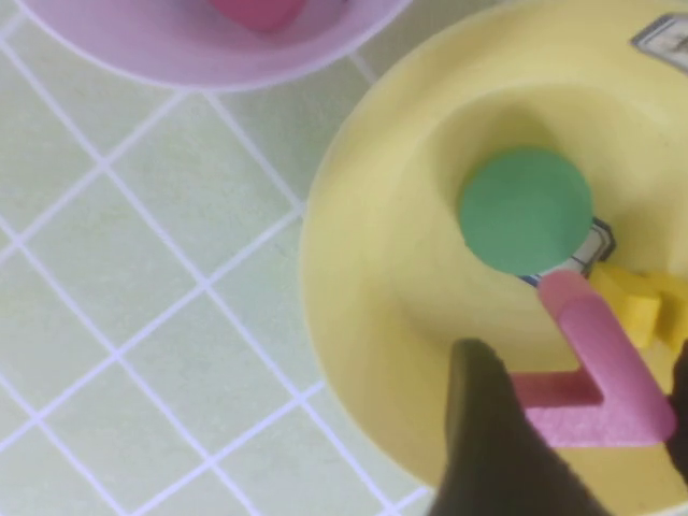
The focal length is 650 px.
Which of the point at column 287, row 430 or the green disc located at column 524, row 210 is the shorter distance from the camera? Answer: The green disc located at column 524, row 210
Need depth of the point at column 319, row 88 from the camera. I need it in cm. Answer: 19.4 cm
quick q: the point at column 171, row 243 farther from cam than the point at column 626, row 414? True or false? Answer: True
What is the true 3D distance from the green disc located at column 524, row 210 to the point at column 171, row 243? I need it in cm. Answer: 11.0 cm
